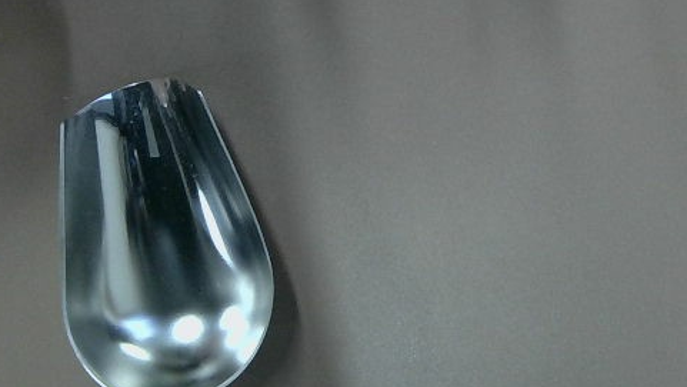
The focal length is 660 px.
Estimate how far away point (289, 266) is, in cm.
33.3
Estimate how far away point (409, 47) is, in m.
0.321
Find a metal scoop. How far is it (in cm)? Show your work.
Location: (167, 267)
Edge pixels: (64, 273), (271, 268)
Size in pixels = √((271 − 64)² + (273 − 268)²) = 207 px
True size ≈ 9.4 cm
Distance from the camera = focal length × true size / size in pixels = 660 × 9.4 / 207 = 30.0 cm
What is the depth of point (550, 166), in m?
0.324
